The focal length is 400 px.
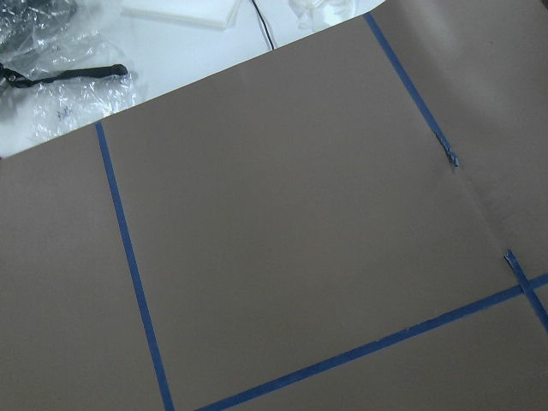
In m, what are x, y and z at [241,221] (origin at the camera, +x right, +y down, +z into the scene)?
(-0.039, 0.016, 0.481)

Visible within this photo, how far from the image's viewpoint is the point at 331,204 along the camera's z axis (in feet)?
1.549

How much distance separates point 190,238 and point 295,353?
0.594 feet

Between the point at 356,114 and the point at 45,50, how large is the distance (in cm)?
54.1

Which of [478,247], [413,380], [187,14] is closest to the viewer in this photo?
[413,380]

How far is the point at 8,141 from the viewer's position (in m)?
0.627

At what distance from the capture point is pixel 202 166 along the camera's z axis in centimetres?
50.9

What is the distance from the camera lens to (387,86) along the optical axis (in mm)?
507

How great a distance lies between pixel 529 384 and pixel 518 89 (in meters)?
0.335

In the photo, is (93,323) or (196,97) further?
(196,97)

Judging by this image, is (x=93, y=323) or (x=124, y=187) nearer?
(x=93, y=323)

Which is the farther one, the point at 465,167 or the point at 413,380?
the point at 465,167

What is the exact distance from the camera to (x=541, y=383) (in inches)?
15.38

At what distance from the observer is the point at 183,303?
46.2 cm

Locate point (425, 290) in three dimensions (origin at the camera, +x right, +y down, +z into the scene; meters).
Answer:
(0.163, 0.090, 0.430)

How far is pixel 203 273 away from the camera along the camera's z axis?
0.469 m

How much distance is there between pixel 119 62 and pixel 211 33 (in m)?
0.168

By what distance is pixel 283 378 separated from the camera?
0.424 meters

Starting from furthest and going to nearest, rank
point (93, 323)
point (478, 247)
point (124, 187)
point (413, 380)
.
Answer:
point (124, 187)
point (93, 323)
point (478, 247)
point (413, 380)

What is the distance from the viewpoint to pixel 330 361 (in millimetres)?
423

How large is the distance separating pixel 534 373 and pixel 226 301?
0.325m

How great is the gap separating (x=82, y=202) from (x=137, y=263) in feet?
0.380

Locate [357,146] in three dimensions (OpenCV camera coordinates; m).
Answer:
(0.102, -0.075, 0.489)
